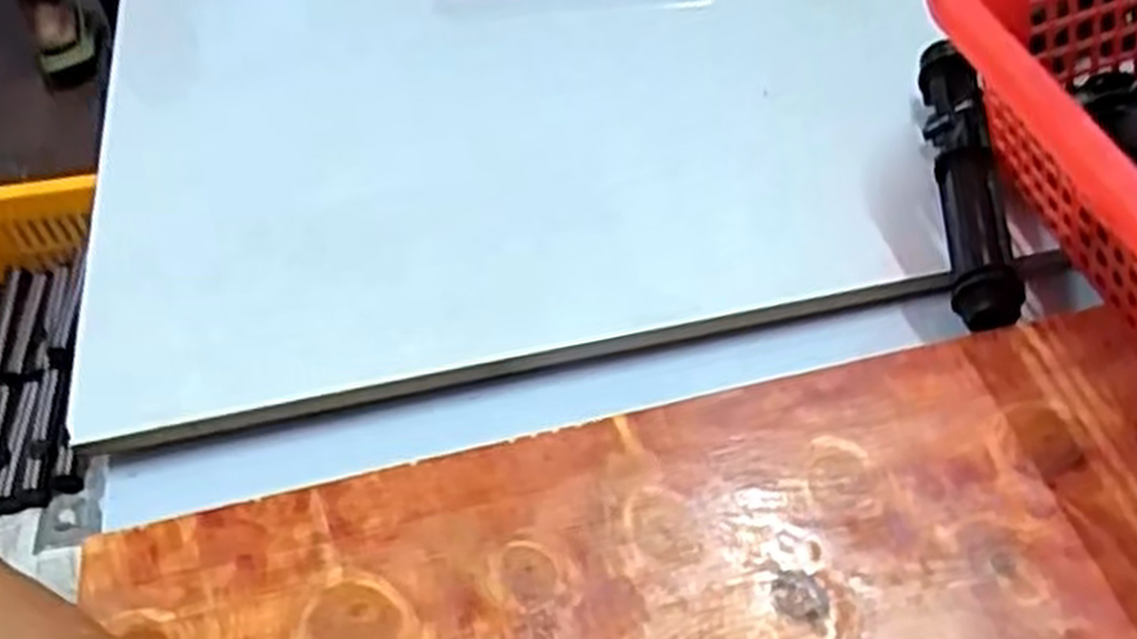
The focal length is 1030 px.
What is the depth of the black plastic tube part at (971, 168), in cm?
41.3
